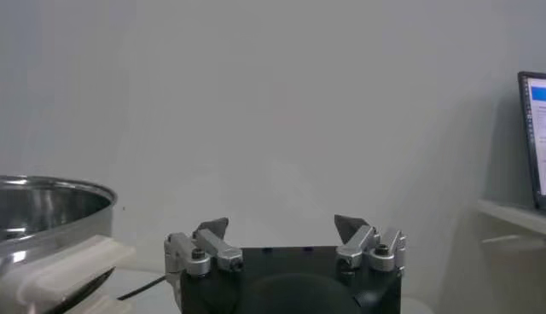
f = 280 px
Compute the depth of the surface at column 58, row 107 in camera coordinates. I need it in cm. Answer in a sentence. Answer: Along the camera's viewing axis, the surface at column 58, row 107 is 57.5 cm out.
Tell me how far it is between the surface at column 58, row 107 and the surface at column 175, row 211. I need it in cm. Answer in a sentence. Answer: A string stretched from the surface at column 58, row 107 to the surface at column 175, row 211 would measure 32.3 cm.
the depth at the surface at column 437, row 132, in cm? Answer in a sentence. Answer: The surface at column 437, row 132 appears at a camera distance of 53.3 cm.
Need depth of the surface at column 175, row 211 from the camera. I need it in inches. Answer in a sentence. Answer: In camera coordinates, the surface at column 175, row 211 has a depth of 22.8 in.
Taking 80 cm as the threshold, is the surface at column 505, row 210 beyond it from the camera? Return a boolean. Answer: False
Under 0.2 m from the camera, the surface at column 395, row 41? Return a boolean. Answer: False
